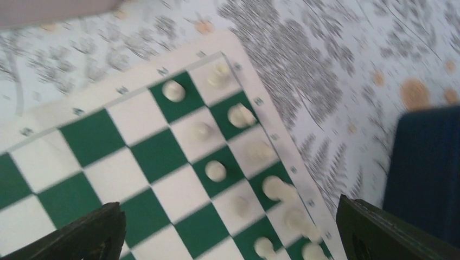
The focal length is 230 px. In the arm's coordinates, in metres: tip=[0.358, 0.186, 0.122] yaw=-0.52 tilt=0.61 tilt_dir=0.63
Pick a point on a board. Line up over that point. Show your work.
Board: at (97, 135)
Going straight down, the gripper lands at: (202, 184)
Error right in the picture ≈ -0.085 m
Error up in the picture ≈ 0.041 m
Picture right, in the arm's axes = (cos(yaw), sin(yaw)) = (cos(-0.52), sin(-0.52)) = (0.868, -0.497)
Picture up, in the arm's axes = (-sin(yaw), cos(yaw)) = (0.497, 0.868)
Move = error right × picture right + error up × picture up = -0.085 × (0.868, -0.497) + 0.041 × (0.497, 0.868) = (-0.053, 0.078) m
Goal = tip + move = (0.358, 0.186) + (-0.053, 0.078) = (0.305, 0.264) m
Length of the move = √((-0.053)² + 0.078²) = 0.094 m
Lined up before moving (within 0.02 m)? 0.094 ≥ 0.02, so no
